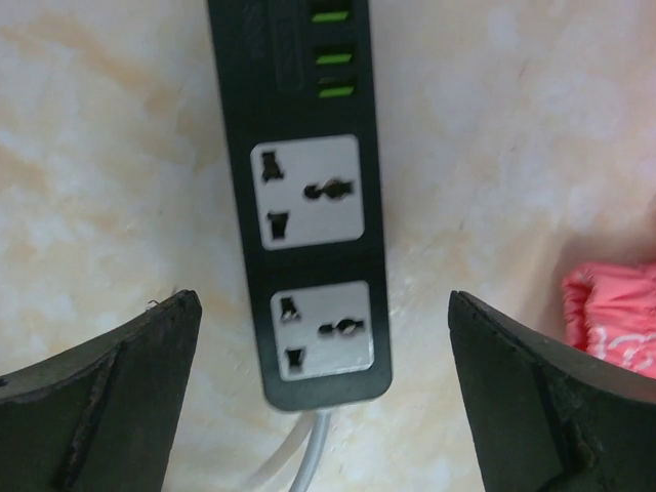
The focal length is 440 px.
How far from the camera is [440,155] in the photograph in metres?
0.178

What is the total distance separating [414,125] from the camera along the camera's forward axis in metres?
0.174

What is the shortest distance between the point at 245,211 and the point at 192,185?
0.039 m

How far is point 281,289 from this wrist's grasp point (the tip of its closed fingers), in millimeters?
15

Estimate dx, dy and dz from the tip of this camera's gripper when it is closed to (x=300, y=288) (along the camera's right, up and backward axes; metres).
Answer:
(-0.008, 0.005, -0.002)

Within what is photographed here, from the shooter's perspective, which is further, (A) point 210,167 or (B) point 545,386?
(A) point 210,167

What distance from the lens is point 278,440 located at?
7.90 inches

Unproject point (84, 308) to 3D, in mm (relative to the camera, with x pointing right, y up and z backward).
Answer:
(-98, -25, -176)

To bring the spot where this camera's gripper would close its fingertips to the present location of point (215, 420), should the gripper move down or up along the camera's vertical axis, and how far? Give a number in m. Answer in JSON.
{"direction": "down", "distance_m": 0.058}

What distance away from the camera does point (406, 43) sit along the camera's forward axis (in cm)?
16.7

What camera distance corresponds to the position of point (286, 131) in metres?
0.138

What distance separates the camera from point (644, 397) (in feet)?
0.210

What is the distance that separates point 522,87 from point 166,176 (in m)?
0.144

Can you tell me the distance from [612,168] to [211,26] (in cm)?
16.9

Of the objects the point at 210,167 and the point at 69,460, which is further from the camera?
the point at 210,167

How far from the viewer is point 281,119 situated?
0.138 m

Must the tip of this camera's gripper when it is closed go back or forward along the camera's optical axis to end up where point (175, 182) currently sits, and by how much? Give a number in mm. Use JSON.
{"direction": "forward", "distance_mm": 20}

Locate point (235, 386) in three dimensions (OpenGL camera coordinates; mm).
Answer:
(-40, -61, -192)

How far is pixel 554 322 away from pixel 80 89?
0.217 metres

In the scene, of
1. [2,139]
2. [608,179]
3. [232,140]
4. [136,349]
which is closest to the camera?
[136,349]

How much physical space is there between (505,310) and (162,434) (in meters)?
0.150

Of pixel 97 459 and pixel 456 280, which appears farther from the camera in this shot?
pixel 456 280

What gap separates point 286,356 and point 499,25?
148 millimetres

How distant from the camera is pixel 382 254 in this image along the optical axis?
5.99 inches

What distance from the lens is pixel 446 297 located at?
0.194 meters

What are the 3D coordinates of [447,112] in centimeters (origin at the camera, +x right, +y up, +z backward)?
(4.7, 5.3, -17.5)

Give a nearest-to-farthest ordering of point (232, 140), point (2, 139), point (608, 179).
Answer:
point (232, 140) < point (2, 139) < point (608, 179)
